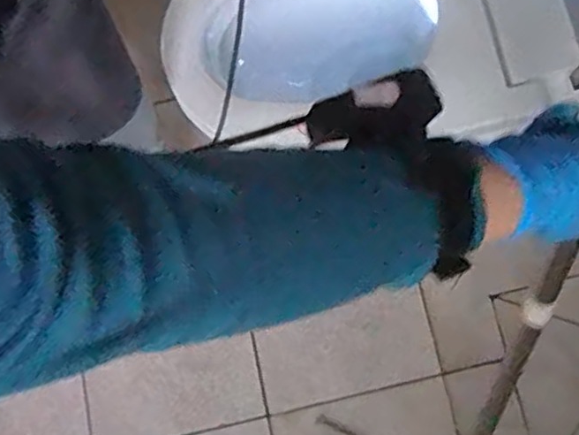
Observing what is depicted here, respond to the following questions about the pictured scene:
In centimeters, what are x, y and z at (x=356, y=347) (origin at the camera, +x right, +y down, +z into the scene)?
(11.7, 22.0, 112.7)

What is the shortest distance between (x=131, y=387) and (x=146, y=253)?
37.34 inches

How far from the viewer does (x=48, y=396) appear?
114.2 centimetres

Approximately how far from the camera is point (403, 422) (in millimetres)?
1077

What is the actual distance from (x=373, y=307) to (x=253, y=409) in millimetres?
263

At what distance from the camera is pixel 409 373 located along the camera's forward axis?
1100 mm

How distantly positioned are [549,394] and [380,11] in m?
0.674

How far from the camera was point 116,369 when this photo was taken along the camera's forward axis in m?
1.126

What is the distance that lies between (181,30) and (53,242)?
70.9 centimetres

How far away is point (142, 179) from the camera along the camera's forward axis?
10.12 inches

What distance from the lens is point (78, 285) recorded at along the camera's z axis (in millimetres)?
221

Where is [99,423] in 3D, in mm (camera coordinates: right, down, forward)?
(-308, 338, 1133)

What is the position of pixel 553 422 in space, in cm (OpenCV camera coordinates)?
(43.6, 33.6, 105.3)

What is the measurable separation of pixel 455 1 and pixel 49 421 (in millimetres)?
918

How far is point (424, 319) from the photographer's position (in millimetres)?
1116

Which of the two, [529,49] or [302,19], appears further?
[302,19]

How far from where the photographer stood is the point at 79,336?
224 millimetres

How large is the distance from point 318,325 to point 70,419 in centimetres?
43.9

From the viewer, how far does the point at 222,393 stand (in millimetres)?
1125
